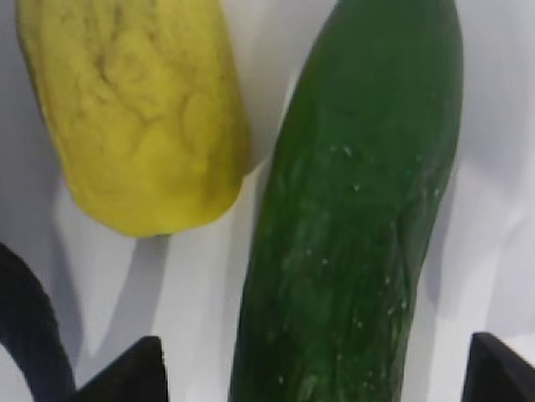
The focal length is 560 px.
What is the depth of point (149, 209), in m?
0.119
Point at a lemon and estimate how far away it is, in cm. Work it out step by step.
Position in the image: (136, 110)
Opposite edges: (48, 127), (239, 85)
Apparent size = √((239 - 48)² + (127 - 85)²) = 196 px
Physical size ≈ 4.2 cm
Depth = focal length × physical size / apparent size = 560 × 4.2 / 196 = 12.0 cm
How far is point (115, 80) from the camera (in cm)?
11.2
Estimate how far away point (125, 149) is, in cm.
11.3
